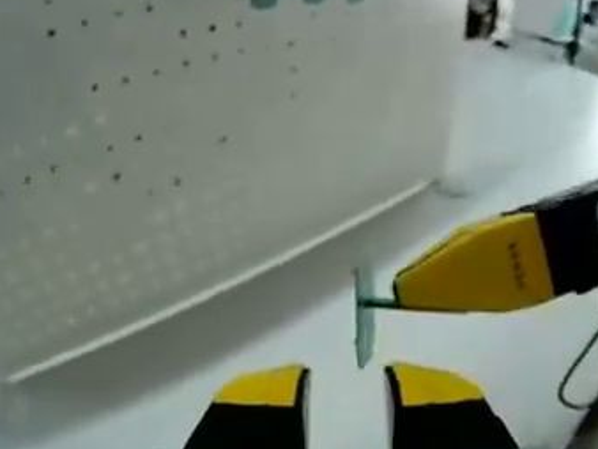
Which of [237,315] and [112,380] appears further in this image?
[237,315]

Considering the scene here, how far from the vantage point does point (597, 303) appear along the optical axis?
0.359m

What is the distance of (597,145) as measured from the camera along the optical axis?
27.43 inches

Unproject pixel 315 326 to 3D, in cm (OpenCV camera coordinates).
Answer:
(1.6, 10.9, 39.3)

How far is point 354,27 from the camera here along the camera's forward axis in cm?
35.2

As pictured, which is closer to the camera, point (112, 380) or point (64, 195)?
point (64, 195)

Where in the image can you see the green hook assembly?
(363, 320)

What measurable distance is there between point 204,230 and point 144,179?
3.57 inches

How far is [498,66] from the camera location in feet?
4.159

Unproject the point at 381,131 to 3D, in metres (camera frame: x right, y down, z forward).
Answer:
(0.104, -0.118, 0.460)

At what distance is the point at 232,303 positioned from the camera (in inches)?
16.63

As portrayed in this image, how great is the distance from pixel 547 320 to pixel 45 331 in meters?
0.551

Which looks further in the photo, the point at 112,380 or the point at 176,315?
the point at 176,315

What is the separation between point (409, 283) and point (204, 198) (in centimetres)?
28.4

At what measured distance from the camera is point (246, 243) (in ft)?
1.389

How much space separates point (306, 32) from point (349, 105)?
0.350 ft

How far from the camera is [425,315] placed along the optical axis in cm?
39.0

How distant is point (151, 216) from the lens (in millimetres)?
334
